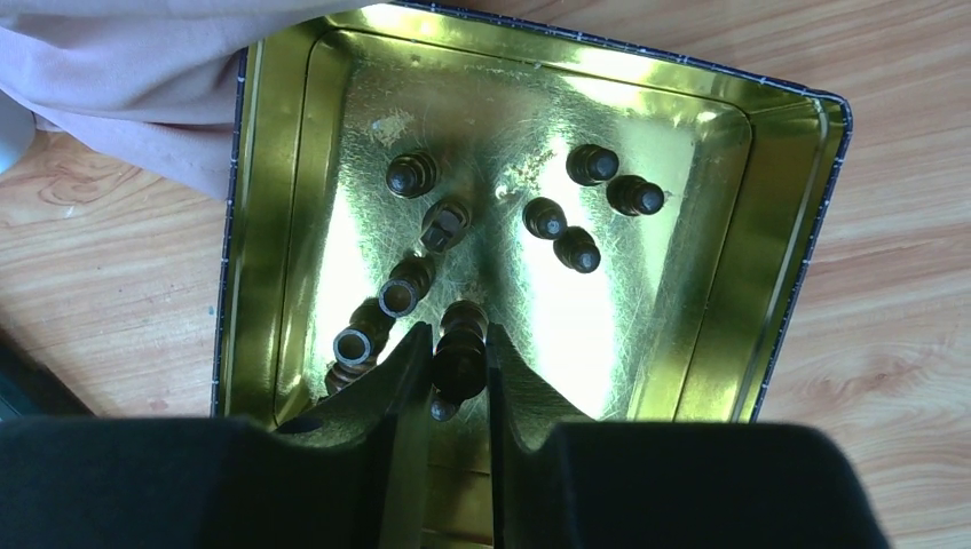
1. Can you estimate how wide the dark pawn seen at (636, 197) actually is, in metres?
0.014m
